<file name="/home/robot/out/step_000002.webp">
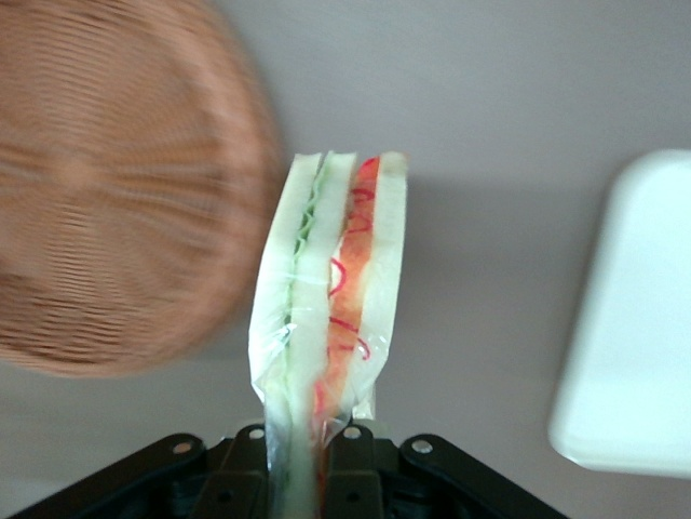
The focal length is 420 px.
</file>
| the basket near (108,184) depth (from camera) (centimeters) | 30.6 |
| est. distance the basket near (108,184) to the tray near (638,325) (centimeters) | 41.6 |
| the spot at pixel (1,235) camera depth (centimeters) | 32.0 |
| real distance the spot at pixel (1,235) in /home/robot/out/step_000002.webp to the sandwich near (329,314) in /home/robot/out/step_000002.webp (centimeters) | 32.7 |
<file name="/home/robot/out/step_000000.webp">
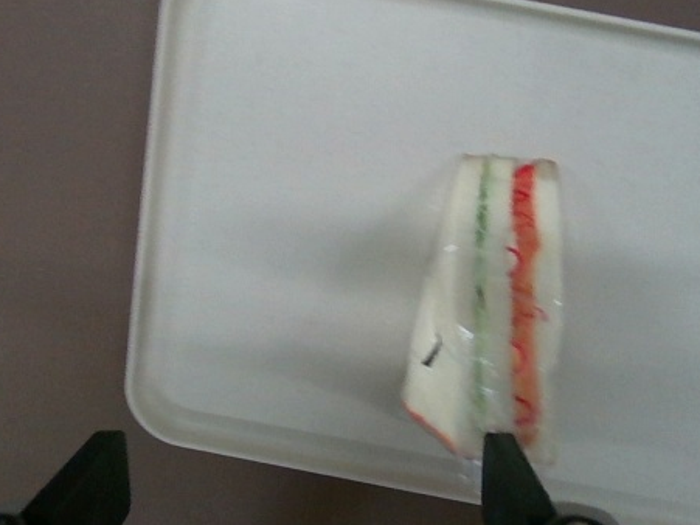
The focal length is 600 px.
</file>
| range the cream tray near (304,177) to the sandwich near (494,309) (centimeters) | 12.6 |
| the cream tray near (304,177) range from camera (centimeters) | 31.0 |
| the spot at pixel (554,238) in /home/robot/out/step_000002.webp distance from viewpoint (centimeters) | 30.8 |
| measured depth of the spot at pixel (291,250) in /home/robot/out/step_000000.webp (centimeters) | 32.0 |
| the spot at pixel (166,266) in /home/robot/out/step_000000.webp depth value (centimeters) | 32.9 |
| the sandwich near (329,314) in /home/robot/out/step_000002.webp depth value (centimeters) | 12.6 |
